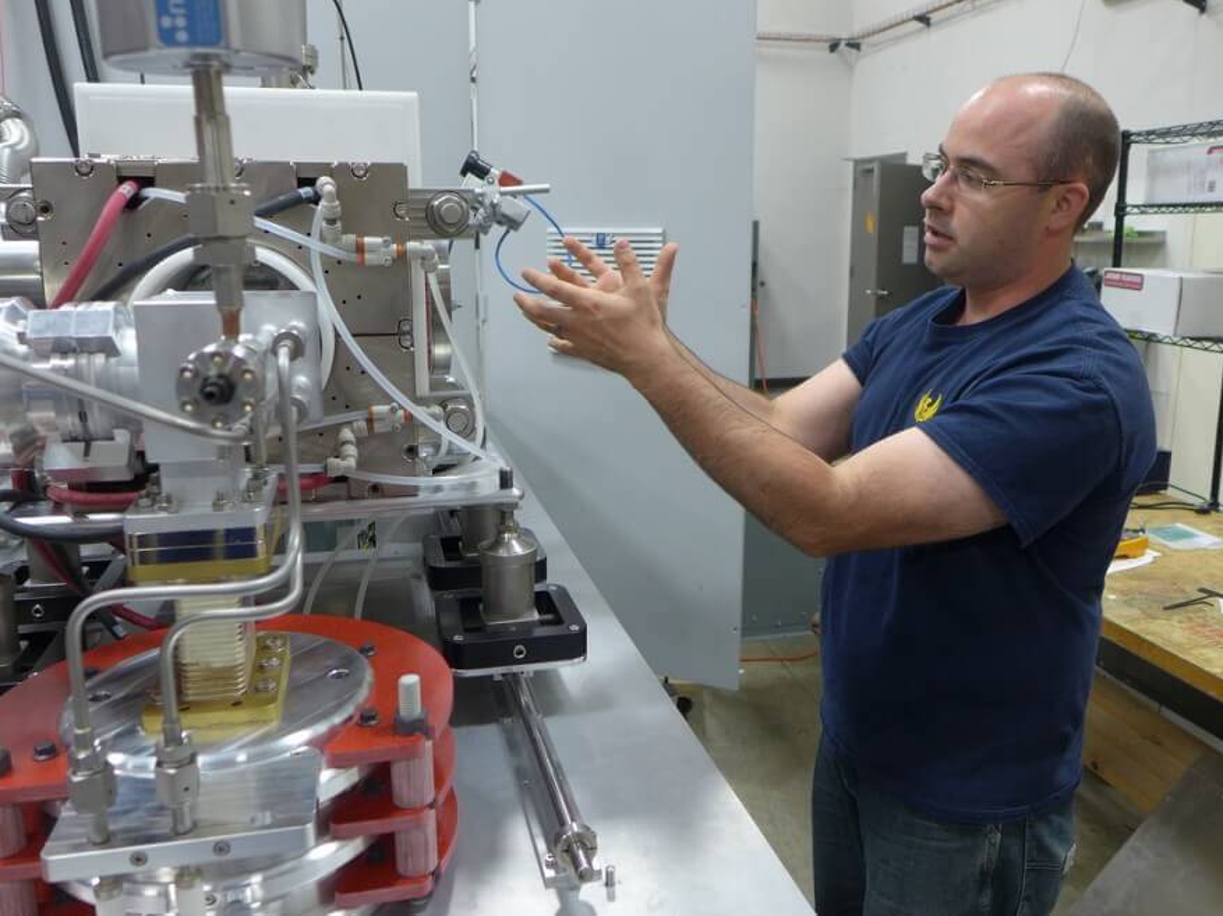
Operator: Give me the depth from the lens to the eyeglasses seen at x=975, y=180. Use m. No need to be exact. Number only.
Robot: 1.34
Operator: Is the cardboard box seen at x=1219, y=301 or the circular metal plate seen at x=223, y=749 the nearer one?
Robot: circular metal plate
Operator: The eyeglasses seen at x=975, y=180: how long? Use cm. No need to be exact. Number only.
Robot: 17
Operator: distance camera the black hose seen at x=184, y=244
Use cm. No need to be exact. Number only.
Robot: 95
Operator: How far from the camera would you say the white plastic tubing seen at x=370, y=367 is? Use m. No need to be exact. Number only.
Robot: 1.07
